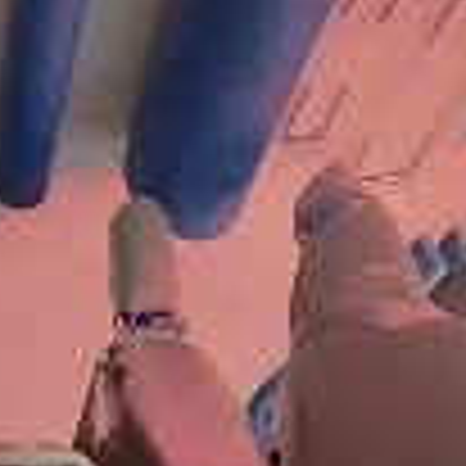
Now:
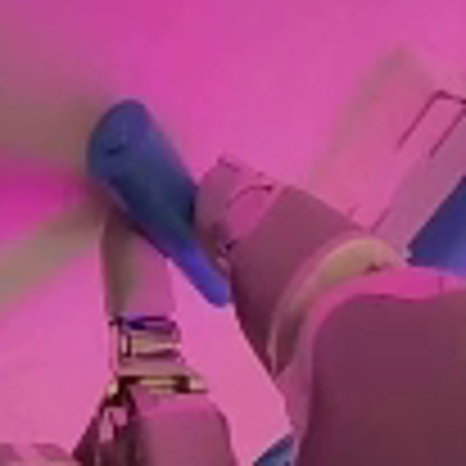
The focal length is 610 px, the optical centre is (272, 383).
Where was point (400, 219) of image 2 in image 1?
[363, 110]
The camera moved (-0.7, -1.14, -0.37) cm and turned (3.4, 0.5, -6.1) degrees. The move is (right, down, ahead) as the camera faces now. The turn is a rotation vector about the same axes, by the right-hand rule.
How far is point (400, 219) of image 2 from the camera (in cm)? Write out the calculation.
Match in image 1: (363, 110)
Lens distortion: too large to triangulate
Estimated depth ≈ 18.0 cm
